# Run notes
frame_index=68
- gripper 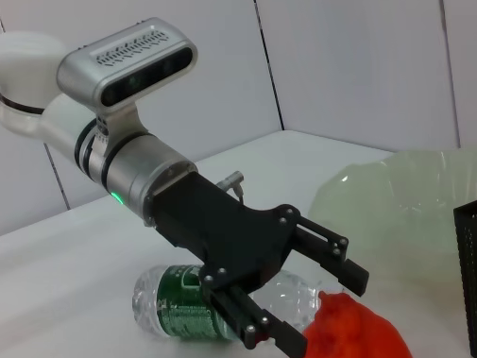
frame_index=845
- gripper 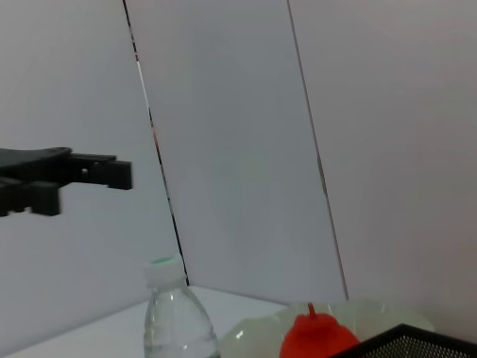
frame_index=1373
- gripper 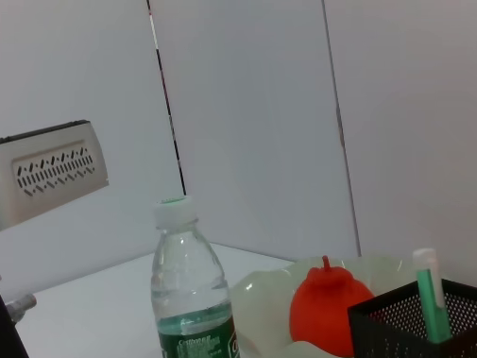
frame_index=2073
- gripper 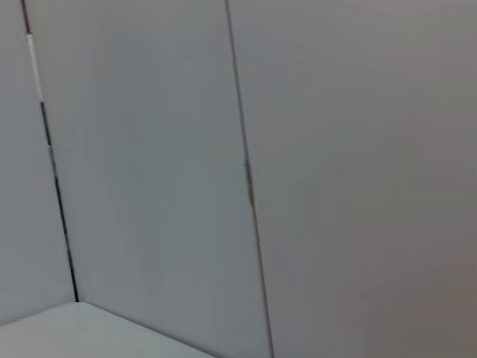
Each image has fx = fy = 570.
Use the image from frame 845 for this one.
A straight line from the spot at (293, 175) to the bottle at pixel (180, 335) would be 34 cm long.
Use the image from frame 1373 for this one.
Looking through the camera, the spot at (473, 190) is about 55 cm away.
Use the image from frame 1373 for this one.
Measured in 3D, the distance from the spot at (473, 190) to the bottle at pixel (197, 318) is 30 cm.
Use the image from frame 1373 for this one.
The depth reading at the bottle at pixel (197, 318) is 42 cm.
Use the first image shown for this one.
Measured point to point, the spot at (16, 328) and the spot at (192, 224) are 32 cm apart.
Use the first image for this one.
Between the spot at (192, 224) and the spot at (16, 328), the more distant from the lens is the spot at (16, 328).
